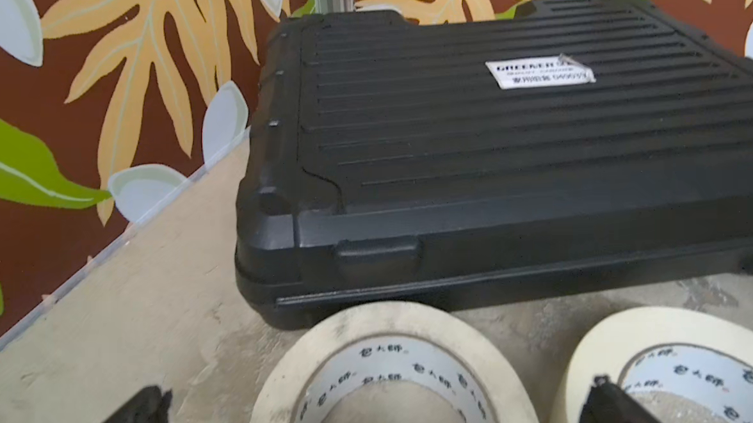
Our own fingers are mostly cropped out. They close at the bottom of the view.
<question>Need to know: does aligning with the black case located at x=433, y=187 require a leftward move of the jaws?</question>
<answer>no</answer>
<question>Is the gripper pointing at the dirtier art tape roll located at x=386, y=340 tightly enough, meaning within 40mm?</question>
<answer>no</answer>
<question>How much farther forward along the gripper's axis is the black case located at x=433, y=187 than the fingertips?</question>
<answer>122mm</answer>
<question>If the hand keeps moving straight where it points, how far until the fingertips are level with the dirtier art tape roll located at x=386, y=340?</question>
<answer>79mm</answer>
